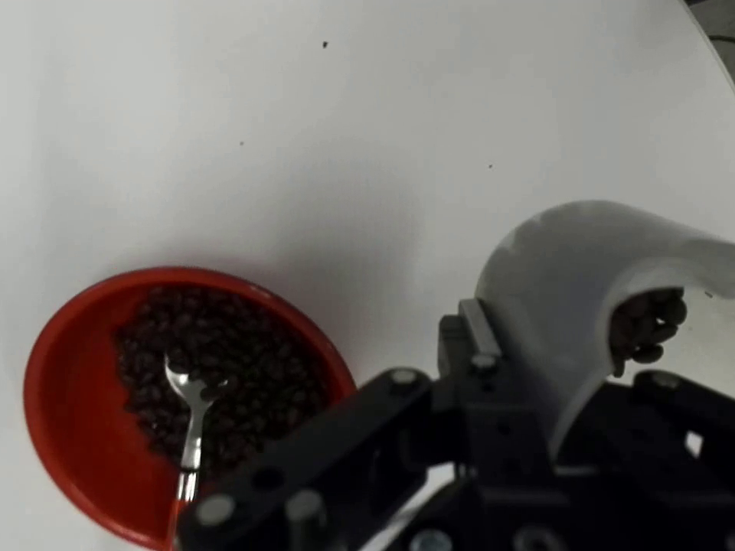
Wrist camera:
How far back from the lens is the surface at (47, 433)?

28.2 centimetres.

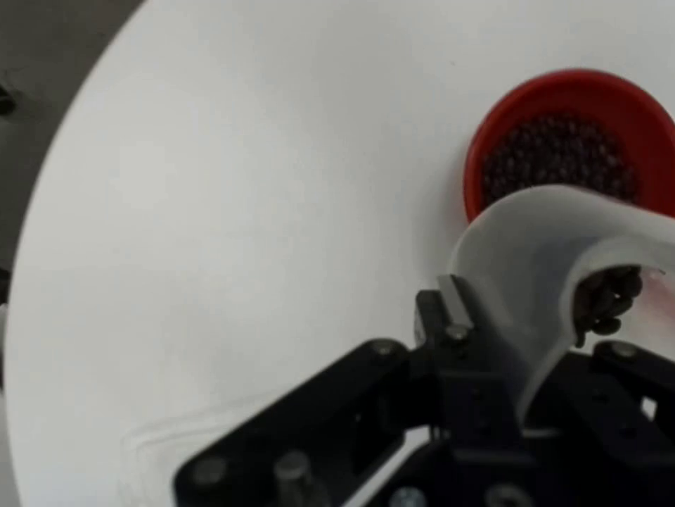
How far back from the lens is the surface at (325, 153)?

42.4 centimetres.

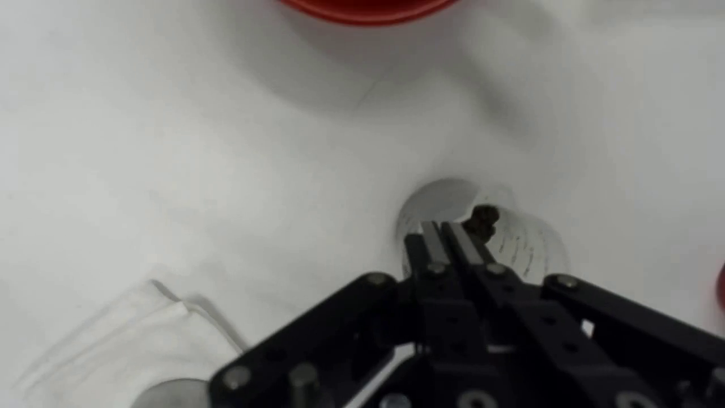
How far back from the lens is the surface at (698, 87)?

26.8 centimetres.

